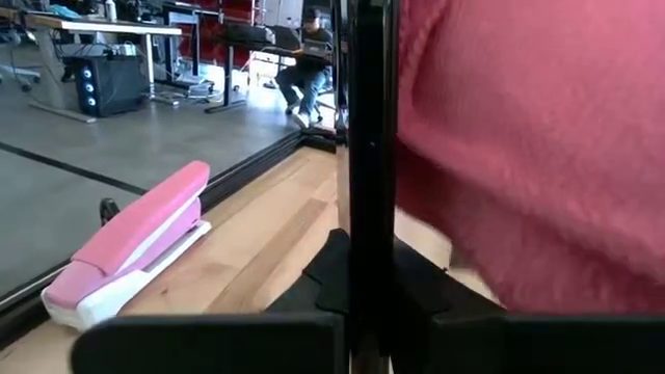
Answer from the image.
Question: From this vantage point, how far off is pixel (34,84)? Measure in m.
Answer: That's 3.064 metres.

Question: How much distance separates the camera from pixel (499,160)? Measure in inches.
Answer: Close to 3.7 inches.

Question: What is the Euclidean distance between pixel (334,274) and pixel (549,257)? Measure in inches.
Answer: About 2.4 inches apart.

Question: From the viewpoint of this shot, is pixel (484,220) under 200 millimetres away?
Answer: Yes.

